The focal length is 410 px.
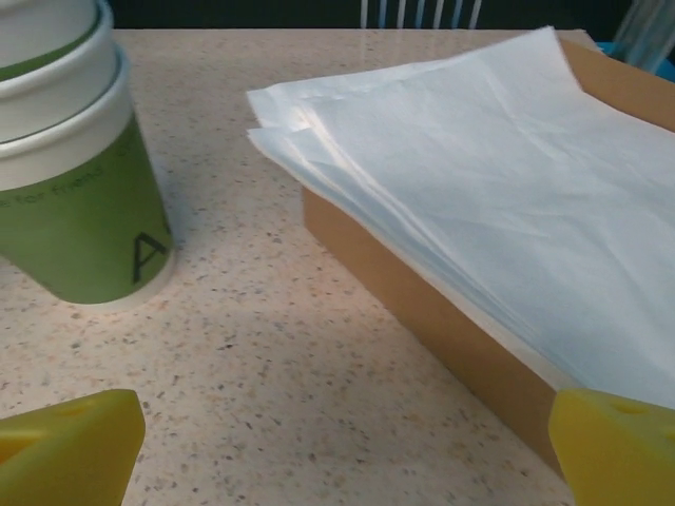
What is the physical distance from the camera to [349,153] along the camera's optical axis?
0.617 ft

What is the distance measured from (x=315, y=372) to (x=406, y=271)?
0.217 feet

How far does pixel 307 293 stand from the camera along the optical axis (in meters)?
0.22

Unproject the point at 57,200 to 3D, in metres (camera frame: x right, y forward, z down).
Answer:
(-0.098, 0.143, -0.020)

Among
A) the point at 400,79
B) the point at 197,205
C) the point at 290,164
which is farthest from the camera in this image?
the point at 197,205

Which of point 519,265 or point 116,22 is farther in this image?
point 116,22

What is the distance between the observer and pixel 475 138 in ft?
0.72

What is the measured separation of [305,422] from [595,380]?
11.4 cm

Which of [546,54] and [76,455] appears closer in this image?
[76,455]

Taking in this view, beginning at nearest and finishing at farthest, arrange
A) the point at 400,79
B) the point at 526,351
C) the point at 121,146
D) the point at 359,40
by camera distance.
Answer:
the point at 526,351, the point at 121,146, the point at 400,79, the point at 359,40

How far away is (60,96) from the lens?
12.2cm

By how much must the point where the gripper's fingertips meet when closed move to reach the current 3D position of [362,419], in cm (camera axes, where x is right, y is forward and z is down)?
(0.9, 8.6, 3.6)

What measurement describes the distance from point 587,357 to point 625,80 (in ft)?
0.69

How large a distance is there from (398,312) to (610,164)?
14.2 centimetres

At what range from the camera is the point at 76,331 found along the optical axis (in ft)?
0.67

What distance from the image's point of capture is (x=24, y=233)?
5.88 inches

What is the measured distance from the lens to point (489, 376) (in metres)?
0.16

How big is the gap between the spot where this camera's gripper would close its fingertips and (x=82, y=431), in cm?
5.2

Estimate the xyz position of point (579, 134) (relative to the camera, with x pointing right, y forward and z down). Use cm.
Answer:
(14.0, 23.8, -7.2)

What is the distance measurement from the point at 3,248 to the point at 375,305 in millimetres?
162

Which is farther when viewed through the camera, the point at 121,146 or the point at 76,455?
the point at 121,146

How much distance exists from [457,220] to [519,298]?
0.04 meters

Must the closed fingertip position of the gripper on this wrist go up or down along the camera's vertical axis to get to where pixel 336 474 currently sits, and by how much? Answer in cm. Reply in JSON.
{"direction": "down", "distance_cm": 5.3}

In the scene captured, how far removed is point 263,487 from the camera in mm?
163

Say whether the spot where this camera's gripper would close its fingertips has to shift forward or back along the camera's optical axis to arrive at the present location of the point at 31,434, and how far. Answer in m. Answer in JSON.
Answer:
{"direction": "back", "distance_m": 0.023}

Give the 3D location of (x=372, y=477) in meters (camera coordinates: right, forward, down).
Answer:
(0.014, 0.165, 0.089)

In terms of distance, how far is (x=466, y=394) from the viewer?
0.19 m
